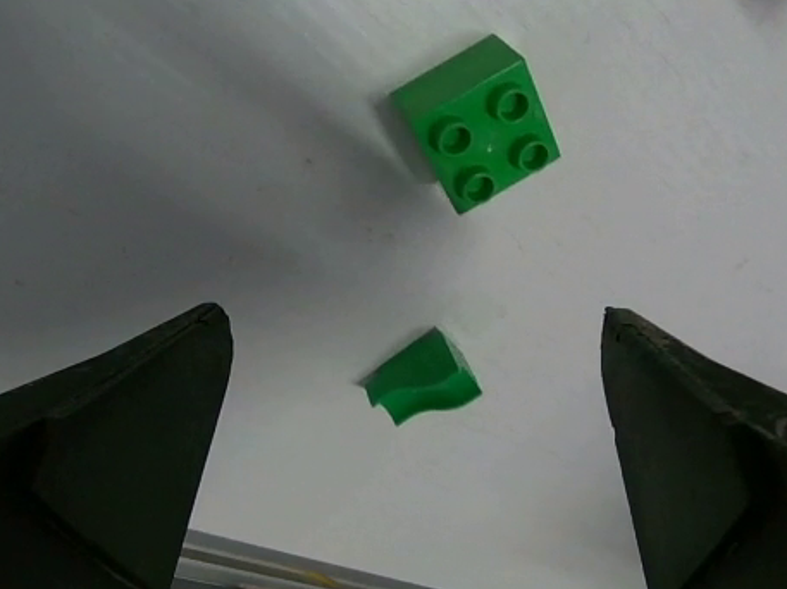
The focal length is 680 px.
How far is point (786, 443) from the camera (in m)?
0.074
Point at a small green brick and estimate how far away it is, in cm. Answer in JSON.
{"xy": [474, 114], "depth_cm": 16.3}
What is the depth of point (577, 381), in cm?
26.5
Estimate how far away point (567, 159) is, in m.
0.204
